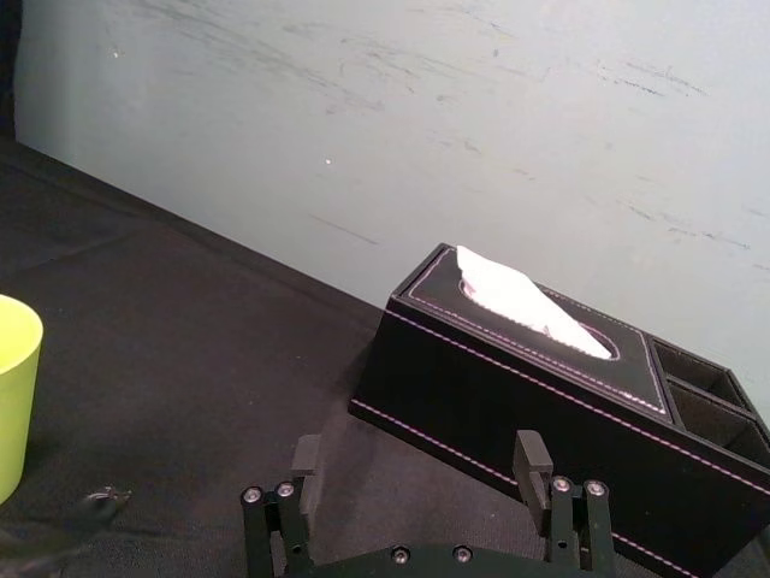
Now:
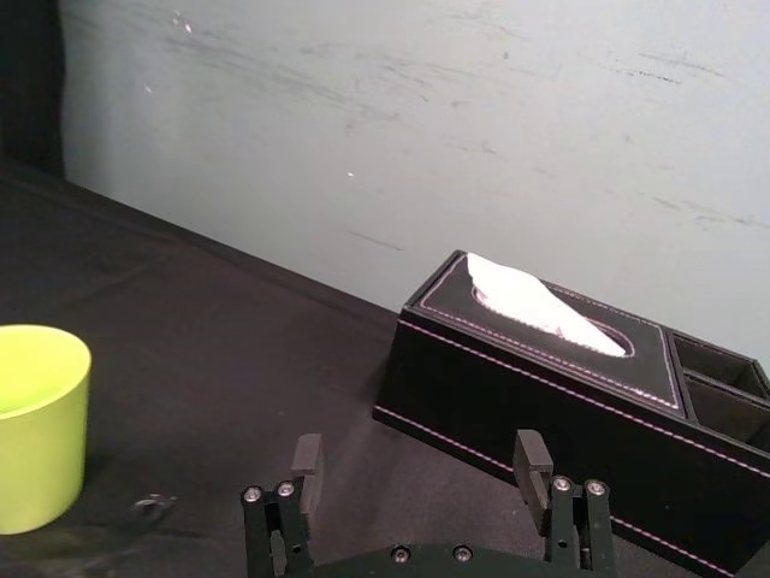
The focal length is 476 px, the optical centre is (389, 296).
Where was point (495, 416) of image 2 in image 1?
[479, 414]
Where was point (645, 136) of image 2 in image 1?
[626, 146]
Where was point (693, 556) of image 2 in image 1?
[668, 563]
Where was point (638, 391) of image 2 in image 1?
[626, 395]
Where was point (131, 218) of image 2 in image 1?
[91, 187]
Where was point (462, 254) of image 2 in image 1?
[448, 247]
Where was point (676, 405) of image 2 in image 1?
[663, 410]
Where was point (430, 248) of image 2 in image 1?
[405, 243]
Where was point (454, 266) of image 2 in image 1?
[440, 258]
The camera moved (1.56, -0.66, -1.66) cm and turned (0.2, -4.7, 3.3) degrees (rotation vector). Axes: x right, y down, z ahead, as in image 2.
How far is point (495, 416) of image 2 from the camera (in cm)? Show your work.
Same point in image 1: (479, 414)
Lens distortion: small
Corrected for the turn = (479, 414) rotated by (-0.2, 4.7, -3.3) degrees = (527, 411)
Parallax in x = 527 - 495 = 32 px
Pixels from centre = 527 - 389 = 138 px
Depth = (focal length * move right - pixels from centre * move ahead) / parallax = (476 * 1.56 - 138 * (-1.66)) / 32 = (742.56 - (-229.08)) / 32 = 971.64 / 32 = 30.4 cm
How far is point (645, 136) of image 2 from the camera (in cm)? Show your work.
Same point in image 1: (626, 146)
Lens distortion: small
Corrected for the turn = (626, 146) rotated by (-0.2, 4.7, -3.3) degrees = (667, 126)
Parallax in x = 667 - 645 = 22 px
Pixels from centre = 667 - 389 = 278 px
Depth = (focal length * move right - pixels from centre * move ahead) / parallax = (476 * 1.56 - 278 * (-1.66)) / 22 = (742.56 - (-461.48)) / 22 = 1204.04 / 22 = 54.7 cm
